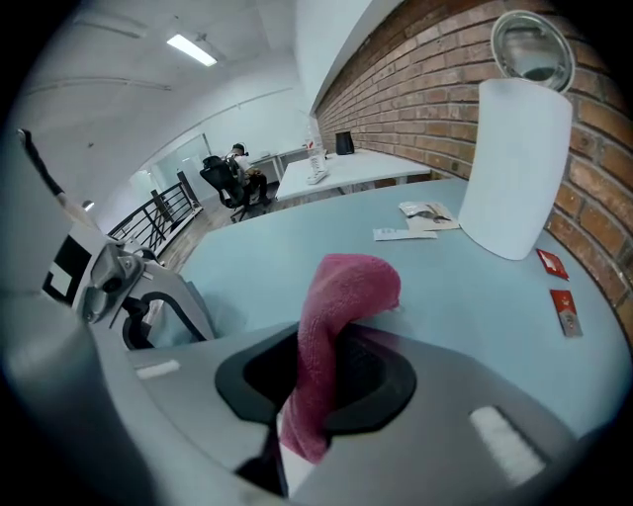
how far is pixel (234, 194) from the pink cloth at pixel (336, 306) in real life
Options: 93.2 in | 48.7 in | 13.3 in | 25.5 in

93.2 in

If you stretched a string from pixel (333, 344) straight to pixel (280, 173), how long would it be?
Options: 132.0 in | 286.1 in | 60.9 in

132.0 in

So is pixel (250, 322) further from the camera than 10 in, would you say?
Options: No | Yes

No

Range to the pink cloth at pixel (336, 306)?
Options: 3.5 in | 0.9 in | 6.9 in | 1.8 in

3.5 in

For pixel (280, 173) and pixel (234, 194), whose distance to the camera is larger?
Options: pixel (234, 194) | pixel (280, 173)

pixel (280, 173)

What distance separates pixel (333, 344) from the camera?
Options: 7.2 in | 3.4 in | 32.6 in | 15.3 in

3.4 in

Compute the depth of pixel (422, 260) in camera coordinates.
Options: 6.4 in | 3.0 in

6.4 in

